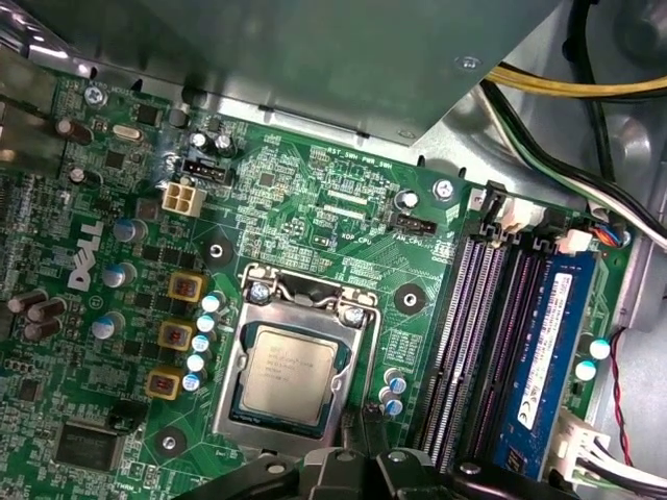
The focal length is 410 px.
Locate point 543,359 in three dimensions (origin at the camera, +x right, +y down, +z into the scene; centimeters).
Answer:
(7.0, 3.5, 13.8)

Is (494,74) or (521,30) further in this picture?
(494,74)

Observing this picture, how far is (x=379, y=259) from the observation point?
6.09 inches

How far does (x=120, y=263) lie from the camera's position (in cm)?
15.0

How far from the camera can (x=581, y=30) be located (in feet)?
0.534

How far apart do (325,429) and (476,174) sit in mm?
114

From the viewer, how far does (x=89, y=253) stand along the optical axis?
0.149 metres

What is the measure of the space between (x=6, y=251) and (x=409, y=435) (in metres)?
0.164

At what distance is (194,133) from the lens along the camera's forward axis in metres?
0.138

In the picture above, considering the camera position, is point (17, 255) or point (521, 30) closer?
point (521, 30)

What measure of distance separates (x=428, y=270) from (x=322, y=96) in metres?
0.073

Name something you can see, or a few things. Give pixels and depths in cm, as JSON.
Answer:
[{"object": "green motherboard", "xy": [301, 198], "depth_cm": 15.2}, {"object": "blue memory stick", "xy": [551, 343], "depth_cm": 13.6}, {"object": "metal-framed socket", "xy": [289, 377], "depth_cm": 14.9}]

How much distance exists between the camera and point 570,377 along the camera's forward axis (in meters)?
0.156

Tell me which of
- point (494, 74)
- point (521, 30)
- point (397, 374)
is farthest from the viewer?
point (397, 374)

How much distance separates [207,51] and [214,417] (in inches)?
4.81

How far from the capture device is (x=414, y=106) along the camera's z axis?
12.0 cm

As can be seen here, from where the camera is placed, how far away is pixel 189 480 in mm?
154

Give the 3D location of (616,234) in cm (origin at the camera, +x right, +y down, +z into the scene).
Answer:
(10.2, -0.7, 14.7)
